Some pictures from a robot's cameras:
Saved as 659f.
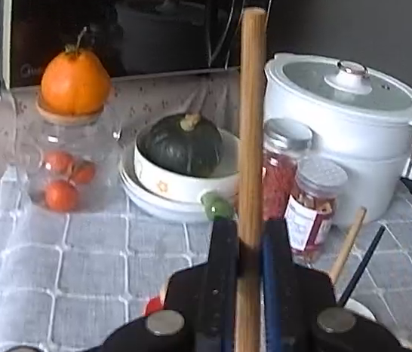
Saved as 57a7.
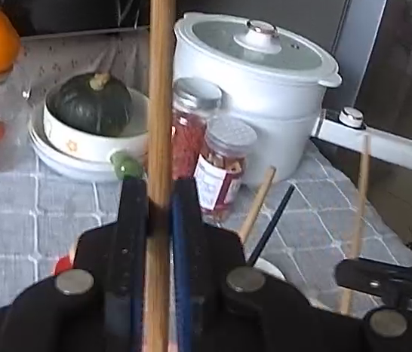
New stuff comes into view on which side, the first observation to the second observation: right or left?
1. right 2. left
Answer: 1.
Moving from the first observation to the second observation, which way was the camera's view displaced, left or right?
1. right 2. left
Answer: 1.
